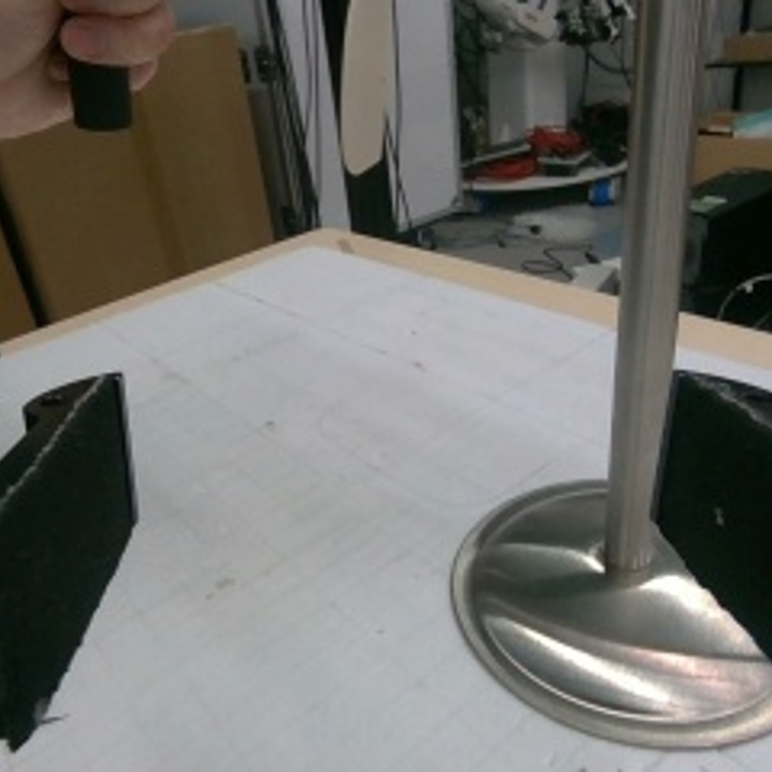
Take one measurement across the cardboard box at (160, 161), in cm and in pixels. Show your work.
True size ≈ 73.7 cm
Edges: (10, 215), (253, 129)
Size in the image = √((253 - 10)² + (215 - 129)²) = 258 px
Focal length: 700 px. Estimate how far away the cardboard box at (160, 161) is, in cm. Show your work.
Distance from the camera = focal length · true size / size in the image = 700 · 73.7 / 258 = 200.0 cm
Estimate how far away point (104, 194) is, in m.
1.92
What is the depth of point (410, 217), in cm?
314.4
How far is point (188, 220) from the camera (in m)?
2.07
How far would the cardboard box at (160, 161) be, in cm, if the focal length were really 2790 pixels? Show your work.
Distance from the camera = focal length · true size / size in the image = 2790 · 73.7 / 258 = 797.0 cm
